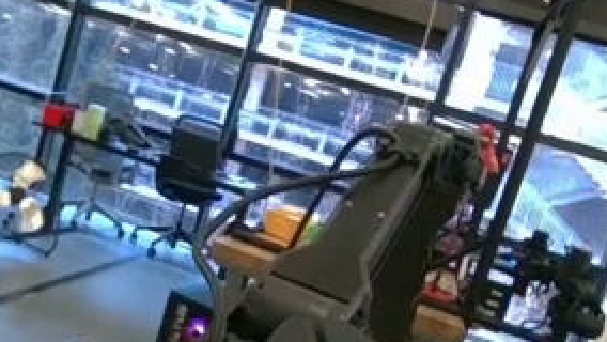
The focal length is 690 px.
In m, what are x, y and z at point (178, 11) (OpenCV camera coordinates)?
(-0.900, -1.128, 4.984)

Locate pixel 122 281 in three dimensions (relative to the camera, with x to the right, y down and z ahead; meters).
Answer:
(-1.135, 0.691, 4.235)

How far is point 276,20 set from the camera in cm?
489.5

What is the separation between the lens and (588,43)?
464.0cm

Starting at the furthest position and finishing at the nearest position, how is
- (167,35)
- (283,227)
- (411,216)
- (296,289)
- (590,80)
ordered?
(167,35) > (590,80) > (283,227) > (411,216) > (296,289)

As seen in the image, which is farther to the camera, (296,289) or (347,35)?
(347,35)

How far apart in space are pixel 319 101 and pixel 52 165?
1.86m

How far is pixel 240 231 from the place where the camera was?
224.8 centimetres

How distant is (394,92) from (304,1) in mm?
889

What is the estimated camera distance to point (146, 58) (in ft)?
16.42

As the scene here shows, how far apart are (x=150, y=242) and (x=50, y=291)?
132.9 centimetres

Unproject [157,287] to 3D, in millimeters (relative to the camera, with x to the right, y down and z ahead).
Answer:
(-932, 740, 4299)

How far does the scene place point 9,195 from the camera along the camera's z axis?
13.487 feet

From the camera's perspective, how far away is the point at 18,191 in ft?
13.52

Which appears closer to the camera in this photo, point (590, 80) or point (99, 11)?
point (590, 80)

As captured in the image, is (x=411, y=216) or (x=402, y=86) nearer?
(x=411, y=216)

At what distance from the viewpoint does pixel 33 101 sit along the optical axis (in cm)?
507.1

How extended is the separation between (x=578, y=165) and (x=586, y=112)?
13.61 inches

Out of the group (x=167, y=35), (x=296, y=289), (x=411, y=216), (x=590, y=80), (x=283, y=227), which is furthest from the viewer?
(x=167, y=35)

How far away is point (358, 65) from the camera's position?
15.767 feet

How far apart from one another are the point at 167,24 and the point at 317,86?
3.851 feet

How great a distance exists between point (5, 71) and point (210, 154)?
192.9 cm

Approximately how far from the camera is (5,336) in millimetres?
2860
